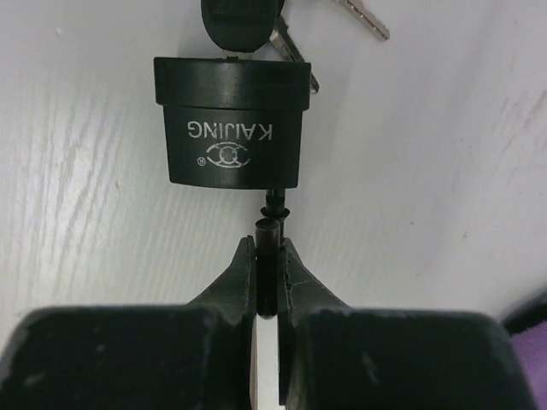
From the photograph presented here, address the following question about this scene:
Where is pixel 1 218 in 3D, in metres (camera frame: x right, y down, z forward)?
(-0.116, 0.005, 0.141)

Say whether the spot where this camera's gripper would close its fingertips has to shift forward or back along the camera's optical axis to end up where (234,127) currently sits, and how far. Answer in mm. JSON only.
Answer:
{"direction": "back", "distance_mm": 36}

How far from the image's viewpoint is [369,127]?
0.162 metres

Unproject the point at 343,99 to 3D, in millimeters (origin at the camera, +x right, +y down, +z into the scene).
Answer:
(33, -50, 156)

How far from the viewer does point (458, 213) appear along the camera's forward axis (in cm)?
18.6

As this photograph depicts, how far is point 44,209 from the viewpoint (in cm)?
14.4

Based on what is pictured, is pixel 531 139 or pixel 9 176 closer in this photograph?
pixel 9 176

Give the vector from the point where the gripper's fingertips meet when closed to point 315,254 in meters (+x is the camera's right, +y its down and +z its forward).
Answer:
(0.024, 0.009, 0.025)

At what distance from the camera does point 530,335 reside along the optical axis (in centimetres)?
20.0

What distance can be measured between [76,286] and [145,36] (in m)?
0.116

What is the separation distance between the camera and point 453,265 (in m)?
0.194

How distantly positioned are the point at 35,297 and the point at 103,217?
5.0 cm

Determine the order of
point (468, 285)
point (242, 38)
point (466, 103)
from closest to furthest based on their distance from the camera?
point (242, 38) < point (466, 103) < point (468, 285)

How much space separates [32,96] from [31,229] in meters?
0.056

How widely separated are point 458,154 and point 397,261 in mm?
66

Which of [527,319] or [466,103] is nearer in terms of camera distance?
[466,103]

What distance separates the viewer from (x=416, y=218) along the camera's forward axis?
18.1 centimetres

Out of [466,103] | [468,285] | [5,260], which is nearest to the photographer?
[5,260]

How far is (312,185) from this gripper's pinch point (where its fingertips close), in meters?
0.037

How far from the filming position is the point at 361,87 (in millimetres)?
156

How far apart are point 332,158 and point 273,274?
82mm

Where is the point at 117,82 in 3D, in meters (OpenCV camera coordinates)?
(-0.064, -0.051, 0.136)

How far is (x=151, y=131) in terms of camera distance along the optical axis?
5.66 inches

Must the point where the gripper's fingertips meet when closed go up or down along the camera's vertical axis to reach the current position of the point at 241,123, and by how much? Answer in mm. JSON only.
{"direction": "up", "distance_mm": 45}

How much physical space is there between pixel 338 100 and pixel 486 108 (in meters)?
0.082

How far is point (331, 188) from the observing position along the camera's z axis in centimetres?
16.7

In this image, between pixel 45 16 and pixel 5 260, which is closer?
pixel 45 16
